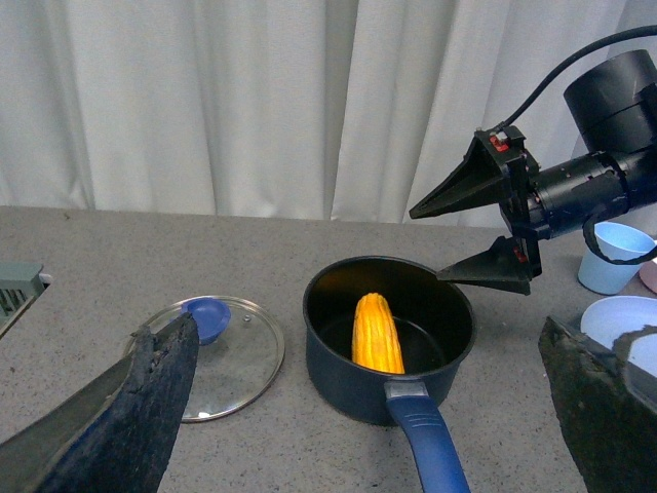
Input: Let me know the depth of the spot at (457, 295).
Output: ~421 millimeters.
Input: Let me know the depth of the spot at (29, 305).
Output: ~497 millimeters.
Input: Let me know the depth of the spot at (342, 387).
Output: ~368 millimeters.
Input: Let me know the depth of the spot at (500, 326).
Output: ~514 millimeters.
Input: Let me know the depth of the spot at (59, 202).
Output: ~688 millimeters.
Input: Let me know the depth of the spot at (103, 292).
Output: ~522 millimeters.
